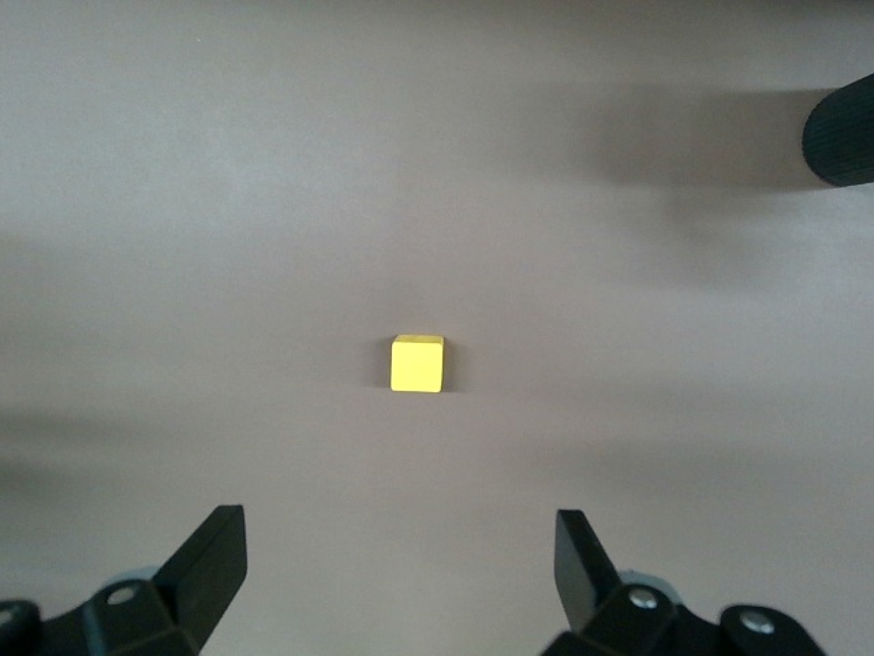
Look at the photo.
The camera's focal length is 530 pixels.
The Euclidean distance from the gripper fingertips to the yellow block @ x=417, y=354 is 354mm.
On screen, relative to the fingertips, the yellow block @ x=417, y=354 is higher.
